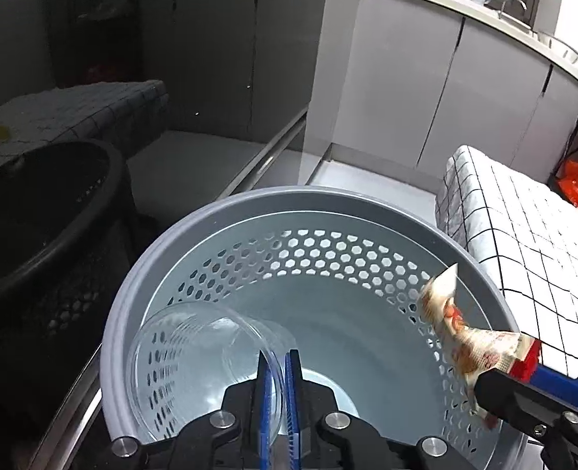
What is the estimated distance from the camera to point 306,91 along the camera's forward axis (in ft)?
1.958

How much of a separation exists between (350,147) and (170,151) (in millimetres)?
1054

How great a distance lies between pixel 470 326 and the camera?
0.207 meters

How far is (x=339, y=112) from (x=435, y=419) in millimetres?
1113

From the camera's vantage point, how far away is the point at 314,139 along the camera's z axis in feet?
2.786

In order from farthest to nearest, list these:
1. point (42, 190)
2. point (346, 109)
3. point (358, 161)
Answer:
1. point (358, 161)
2. point (346, 109)
3. point (42, 190)

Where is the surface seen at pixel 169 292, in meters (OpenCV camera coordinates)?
(-0.079, 0.037, 0.195)

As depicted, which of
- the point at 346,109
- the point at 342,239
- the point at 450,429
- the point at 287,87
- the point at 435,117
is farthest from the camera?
the point at 346,109

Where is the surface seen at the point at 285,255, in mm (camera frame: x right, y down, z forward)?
(-3, 18, 277)

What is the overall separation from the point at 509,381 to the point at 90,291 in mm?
264

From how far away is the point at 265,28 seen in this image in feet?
1.046

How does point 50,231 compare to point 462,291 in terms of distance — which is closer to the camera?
point 50,231

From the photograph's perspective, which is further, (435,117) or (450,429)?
(435,117)

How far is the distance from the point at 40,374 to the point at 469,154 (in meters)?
0.625

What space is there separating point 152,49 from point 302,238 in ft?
0.639

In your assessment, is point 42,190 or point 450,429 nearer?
point 42,190

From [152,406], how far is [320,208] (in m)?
0.192

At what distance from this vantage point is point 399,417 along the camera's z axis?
0.250 m

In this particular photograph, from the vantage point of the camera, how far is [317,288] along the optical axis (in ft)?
0.985

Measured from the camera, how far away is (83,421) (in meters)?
0.178

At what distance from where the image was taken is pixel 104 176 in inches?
7.29

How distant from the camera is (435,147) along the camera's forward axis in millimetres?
1072

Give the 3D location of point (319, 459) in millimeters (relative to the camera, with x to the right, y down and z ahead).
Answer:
(8, 54, 61)
